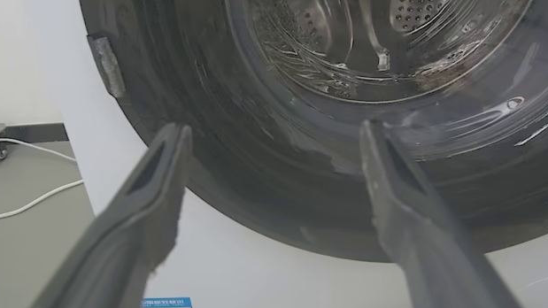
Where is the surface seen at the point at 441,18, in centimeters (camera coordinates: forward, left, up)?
(38.5, -15.4, 12.5)

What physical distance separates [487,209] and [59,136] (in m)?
1.012

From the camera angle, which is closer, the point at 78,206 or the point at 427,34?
the point at 427,34

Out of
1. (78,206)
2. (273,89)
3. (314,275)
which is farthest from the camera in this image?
(78,206)

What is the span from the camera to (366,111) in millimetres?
417

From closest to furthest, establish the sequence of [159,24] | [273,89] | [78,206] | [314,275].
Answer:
1. [159,24]
2. [273,89]
3. [314,275]
4. [78,206]

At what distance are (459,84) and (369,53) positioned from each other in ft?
0.299

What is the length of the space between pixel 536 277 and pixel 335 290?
0.756ft

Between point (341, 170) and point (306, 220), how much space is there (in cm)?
5.5

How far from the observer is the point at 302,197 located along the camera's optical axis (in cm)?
38.8

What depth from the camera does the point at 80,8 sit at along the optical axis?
319 mm

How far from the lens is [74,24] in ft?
1.070

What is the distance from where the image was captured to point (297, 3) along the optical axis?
0.366 m

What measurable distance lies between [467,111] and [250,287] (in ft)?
0.979

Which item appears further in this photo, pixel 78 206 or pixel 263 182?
pixel 78 206

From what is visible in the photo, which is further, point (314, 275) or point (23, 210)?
point (23, 210)

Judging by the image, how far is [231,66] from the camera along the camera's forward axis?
35.1 cm

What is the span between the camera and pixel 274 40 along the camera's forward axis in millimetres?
376

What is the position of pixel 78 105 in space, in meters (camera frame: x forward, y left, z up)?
(0.366, 0.164, 0.041)

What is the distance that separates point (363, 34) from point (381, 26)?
1.8cm

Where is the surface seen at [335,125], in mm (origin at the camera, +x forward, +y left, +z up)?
(406, -57, 27)

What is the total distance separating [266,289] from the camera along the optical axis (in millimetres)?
509

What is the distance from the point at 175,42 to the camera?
318mm
